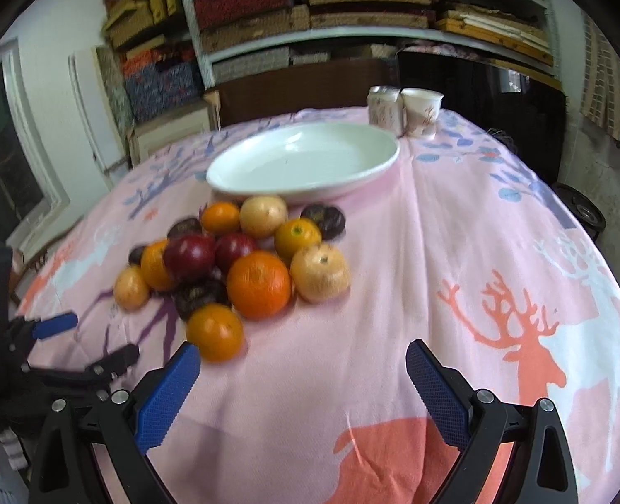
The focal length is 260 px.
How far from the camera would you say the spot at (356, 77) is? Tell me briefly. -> It's about 952 mm away.
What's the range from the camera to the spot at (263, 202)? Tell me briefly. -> Looks like 204 mm.
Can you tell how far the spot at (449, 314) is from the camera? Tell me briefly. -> 149 mm or so.
